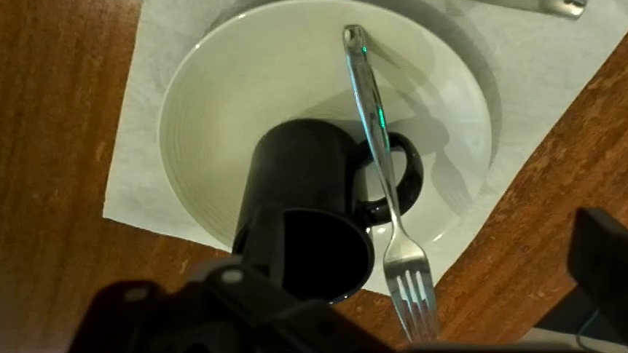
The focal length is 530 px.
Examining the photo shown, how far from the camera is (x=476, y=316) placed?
19.25 inches

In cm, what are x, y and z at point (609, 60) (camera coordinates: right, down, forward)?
(18.7, -7.4, 33.4)

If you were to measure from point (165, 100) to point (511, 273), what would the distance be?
315mm

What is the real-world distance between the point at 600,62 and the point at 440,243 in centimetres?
17.6

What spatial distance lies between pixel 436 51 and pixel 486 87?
0.190 ft

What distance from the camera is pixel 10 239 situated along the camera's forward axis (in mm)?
454

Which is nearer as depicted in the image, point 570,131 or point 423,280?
point 423,280

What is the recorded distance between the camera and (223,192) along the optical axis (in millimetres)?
393

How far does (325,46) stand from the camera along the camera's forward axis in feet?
1.066

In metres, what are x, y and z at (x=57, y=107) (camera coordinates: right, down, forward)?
(-0.176, -0.048, 0.372)

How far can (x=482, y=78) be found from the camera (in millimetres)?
342

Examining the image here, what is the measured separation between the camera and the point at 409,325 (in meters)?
0.294

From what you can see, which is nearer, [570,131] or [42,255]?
[570,131]

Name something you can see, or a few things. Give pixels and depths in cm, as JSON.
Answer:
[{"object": "black mug", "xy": [307, 172], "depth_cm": 31.5}, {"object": "white plate", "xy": [204, 114], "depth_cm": 35.2}, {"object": "silvery fork", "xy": [375, 124], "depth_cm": 29.6}]

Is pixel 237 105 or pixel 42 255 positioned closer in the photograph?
pixel 237 105

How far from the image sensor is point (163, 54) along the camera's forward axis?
0.342 m

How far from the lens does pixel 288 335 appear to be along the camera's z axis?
0.293 ft

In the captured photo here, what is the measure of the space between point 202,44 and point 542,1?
0.199 m
